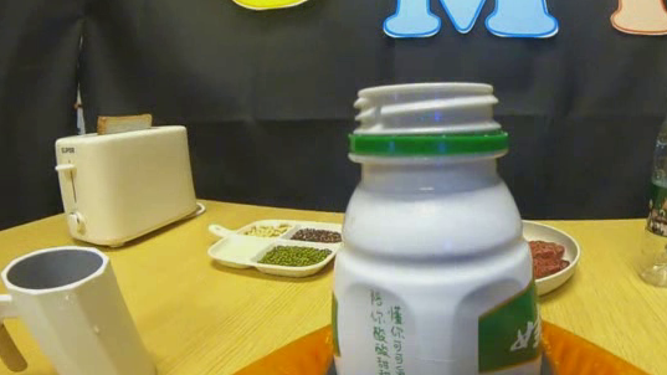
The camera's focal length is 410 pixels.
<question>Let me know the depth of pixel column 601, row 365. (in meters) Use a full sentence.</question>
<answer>The range from the camera to pixel column 601, row 365 is 0.09 m.</answer>
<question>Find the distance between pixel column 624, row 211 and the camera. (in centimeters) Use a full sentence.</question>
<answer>Pixel column 624, row 211 is at a depth of 63 cm.</answer>
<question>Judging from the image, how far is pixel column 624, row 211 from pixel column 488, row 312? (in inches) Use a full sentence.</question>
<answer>In the real scene, pixel column 624, row 211 and pixel column 488, row 312 are separated by 30 in, point to point.</answer>
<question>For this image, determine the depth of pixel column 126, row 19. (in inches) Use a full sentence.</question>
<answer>Pixel column 126, row 19 appears at a camera distance of 36 in.</answer>
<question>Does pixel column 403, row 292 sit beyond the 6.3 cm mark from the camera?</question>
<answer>Yes</answer>
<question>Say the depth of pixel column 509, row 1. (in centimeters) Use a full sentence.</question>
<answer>The z-distance from the camera to pixel column 509, row 1 is 63 cm.</answer>
